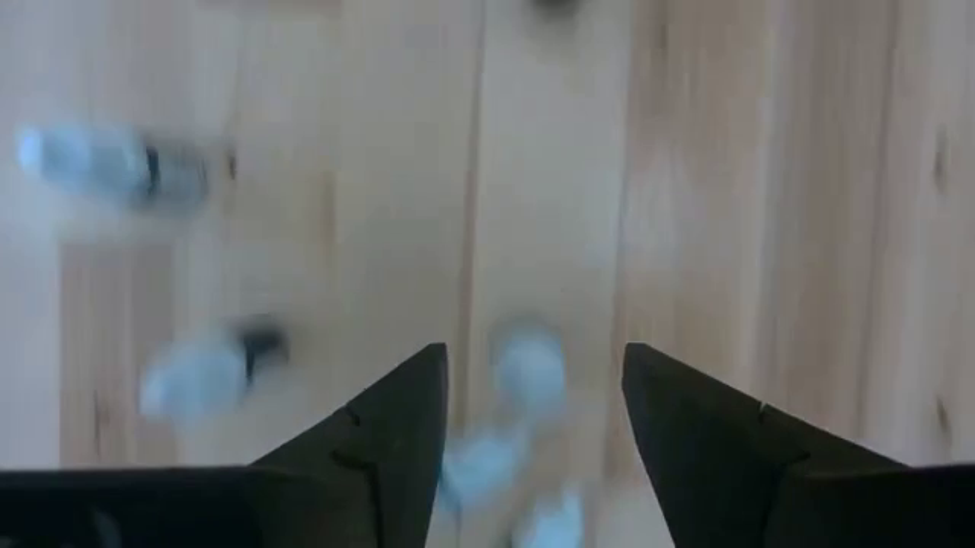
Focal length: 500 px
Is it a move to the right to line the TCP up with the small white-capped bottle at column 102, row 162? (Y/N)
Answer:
N
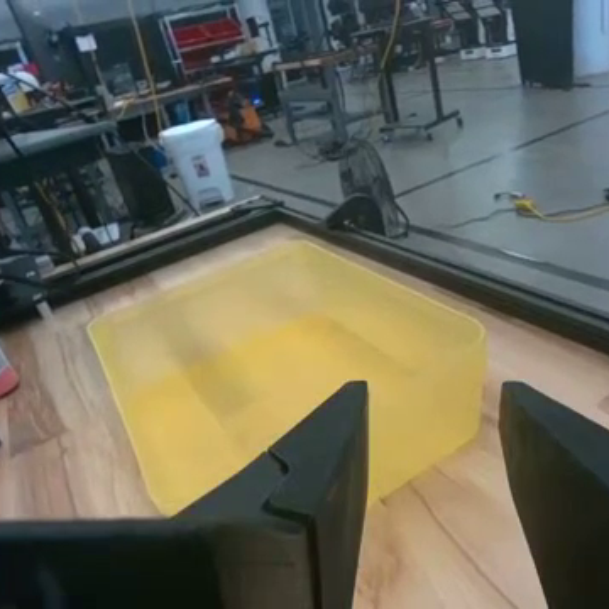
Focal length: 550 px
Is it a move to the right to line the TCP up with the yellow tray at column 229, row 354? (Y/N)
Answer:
N
